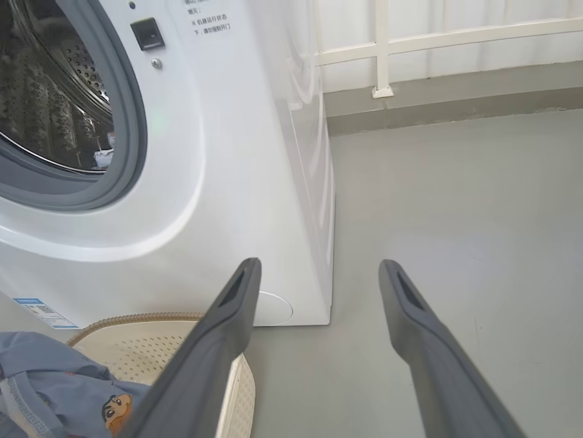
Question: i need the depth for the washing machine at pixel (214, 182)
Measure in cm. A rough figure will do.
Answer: 31 cm

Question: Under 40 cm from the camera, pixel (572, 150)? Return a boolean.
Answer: False

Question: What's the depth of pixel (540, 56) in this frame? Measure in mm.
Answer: 961 mm

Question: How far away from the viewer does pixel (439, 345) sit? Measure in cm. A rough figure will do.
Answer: 7 cm

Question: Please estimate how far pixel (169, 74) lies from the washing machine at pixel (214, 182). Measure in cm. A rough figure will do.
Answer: 10 cm

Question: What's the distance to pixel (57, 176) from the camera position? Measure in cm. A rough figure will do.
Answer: 41 cm

